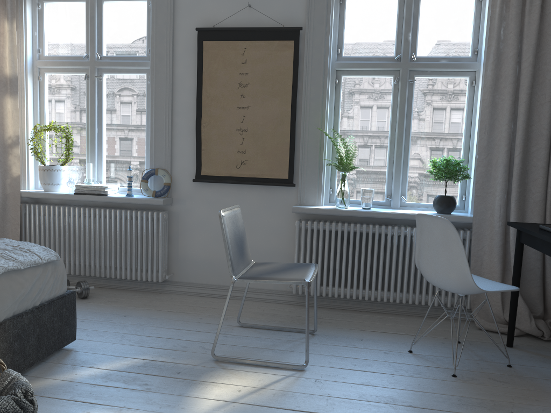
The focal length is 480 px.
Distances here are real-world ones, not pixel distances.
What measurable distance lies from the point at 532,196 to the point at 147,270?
277 centimetres

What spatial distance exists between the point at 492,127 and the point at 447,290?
3.95 ft

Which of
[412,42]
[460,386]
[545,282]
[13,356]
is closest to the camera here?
[13,356]

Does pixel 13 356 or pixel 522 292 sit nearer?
pixel 13 356

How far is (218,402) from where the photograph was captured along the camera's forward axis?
6.89 ft

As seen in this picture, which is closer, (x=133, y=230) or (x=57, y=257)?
(x=57, y=257)

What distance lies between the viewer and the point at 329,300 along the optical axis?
140 inches

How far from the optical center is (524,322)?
3061 mm

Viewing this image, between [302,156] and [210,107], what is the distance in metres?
0.78

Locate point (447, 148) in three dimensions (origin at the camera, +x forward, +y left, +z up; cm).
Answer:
(345, -125, 49)

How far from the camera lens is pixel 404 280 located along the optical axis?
3340 millimetres

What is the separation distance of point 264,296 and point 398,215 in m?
1.18

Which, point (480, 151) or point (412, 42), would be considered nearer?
point (480, 151)

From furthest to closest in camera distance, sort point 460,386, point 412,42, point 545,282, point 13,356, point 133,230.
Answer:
point 133,230 > point 412,42 > point 545,282 > point 460,386 > point 13,356

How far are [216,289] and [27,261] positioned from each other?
167 cm

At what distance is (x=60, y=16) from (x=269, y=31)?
178 cm

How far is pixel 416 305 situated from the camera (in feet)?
11.4

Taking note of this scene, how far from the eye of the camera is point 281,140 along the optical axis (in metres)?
3.49

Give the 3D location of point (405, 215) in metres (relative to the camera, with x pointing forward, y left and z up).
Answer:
(3.25, -0.88, 0.00)

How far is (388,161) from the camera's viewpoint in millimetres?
3513

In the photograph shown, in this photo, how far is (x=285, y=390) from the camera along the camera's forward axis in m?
2.24

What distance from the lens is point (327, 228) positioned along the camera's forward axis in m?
3.39

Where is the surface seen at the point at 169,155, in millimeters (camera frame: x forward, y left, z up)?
(3669, 817, 458)
